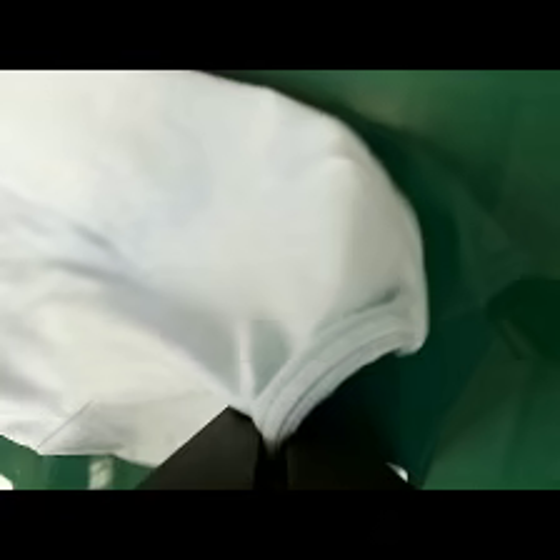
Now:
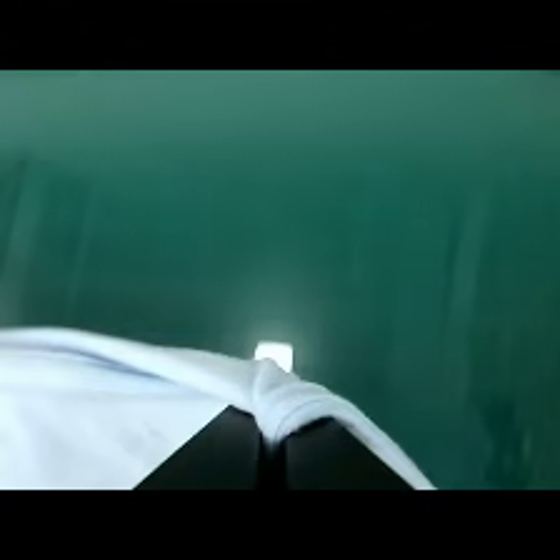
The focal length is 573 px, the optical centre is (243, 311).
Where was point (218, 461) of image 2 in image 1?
on the gripper
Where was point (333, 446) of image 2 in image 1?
on the gripper
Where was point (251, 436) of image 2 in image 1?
on the gripper
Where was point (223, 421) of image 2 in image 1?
on the gripper
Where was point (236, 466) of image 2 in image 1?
on the gripper
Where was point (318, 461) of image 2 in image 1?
on the gripper
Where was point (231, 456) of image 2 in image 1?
on the gripper
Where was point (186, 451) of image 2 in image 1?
on the gripper
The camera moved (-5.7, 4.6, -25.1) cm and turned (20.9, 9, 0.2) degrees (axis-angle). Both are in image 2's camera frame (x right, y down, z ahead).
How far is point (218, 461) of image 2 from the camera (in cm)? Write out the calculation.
In image 1: it moves with the camera, so can't triangulate
Estimated depth ~ 11.4 cm
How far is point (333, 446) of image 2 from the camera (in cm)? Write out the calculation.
In image 1: it moves with the camera, so can't triangulate
Estimated depth ~ 12.0 cm
